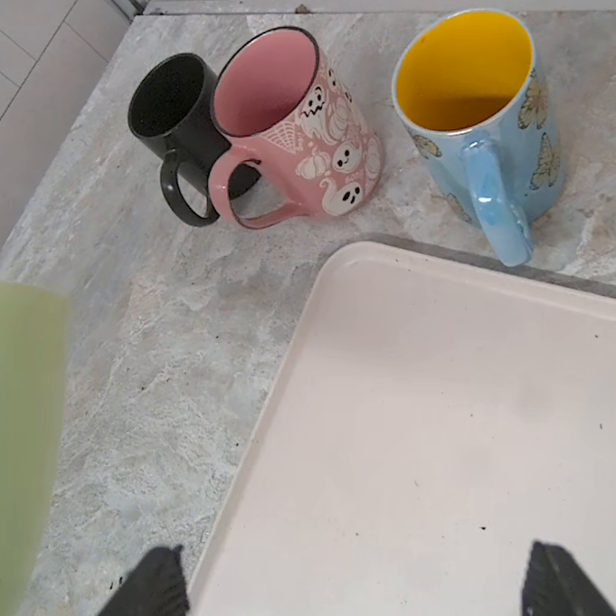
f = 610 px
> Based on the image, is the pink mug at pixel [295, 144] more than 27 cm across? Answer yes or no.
no
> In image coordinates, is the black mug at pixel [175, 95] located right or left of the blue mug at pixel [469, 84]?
left
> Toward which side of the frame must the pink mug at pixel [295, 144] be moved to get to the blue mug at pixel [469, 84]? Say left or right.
right
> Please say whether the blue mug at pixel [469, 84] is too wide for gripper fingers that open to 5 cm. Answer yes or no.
yes
